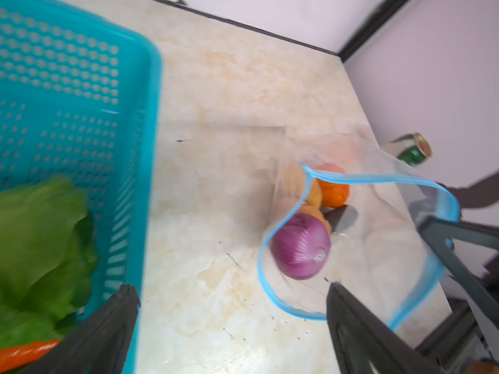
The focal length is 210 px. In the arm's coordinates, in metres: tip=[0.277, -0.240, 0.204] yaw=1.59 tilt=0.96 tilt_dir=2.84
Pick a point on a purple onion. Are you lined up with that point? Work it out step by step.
Purple onion: pixel (301, 248)
Where the gripper would land if it went straight down: (162, 287)
Error right in the image ≈ 0.133 m
Error up in the image ≈ 0.037 m
Image right, in the arm's axes = (cos(yaw), sin(yaw)) = (cos(1.59), sin(1.59)) = (-0.019, 1.000)
Image up, in the arm's axes = (-sin(yaw), cos(yaw)) = (-1.000, -0.019)
Move = error right · image right + error up · image up = 0.133 · (-0.019, 1.000) + 0.037 · (-1.000, -0.019) = (-0.040, 0.132) m
Target = tip + move = (0.277, -0.240) + (-0.040, 0.132) = (0.237, -0.108) m
Length of the move = √((-0.040)² + 0.132²) = 0.138 m
Lined up (within 0.02 m)? 0.138 ≥ 0.02, so no
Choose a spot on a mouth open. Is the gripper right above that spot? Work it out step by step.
Mouth open: pixel (264, 284)
Where the gripper would land if it went straight down: (162, 287)
Error right in the image ≈ 0.133 m
Error up in the image ≈ 0.001 m
Image right, in the arm's axes = (cos(yaw), sin(yaw)) = (cos(1.59), sin(1.59)) = (-0.019, 1.000)
Image up, in the arm's axes = (-sin(yaw), cos(yaw)) = (-1.000, -0.019)
Move = error right · image right + error up · image up = 0.133 · (-0.019, 1.000) + 0.001 · (-1.000, -0.019) = (-0.004, 0.133) m
Target = tip + move = (0.277, -0.240) + (-0.004, 0.133) = (0.273, -0.107) m
Length of the move = √((-0.004)² + 0.133²) = 0.133 m
Lined up (within 0.02 m)? 0.133 ≥ 0.02, so no
